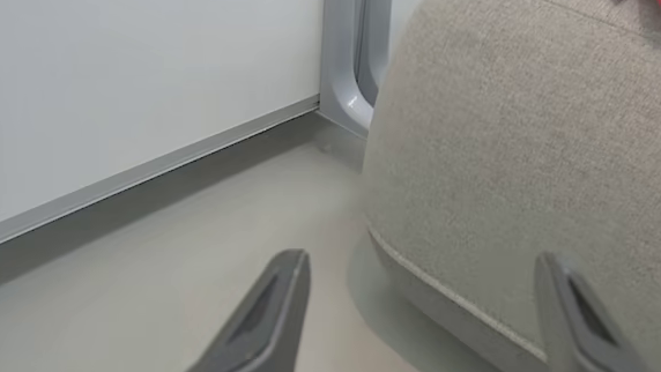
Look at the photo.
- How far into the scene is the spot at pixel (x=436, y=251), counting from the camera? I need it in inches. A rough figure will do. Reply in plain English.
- Estimated at 15 inches.
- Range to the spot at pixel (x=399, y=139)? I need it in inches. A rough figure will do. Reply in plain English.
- Close to 15 inches.
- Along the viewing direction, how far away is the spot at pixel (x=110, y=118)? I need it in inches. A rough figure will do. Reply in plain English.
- That's 20 inches.
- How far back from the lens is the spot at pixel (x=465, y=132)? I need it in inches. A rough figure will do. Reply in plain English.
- It's roughly 13 inches from the lens.
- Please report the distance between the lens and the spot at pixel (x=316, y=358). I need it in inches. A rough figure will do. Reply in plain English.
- 19 inches.
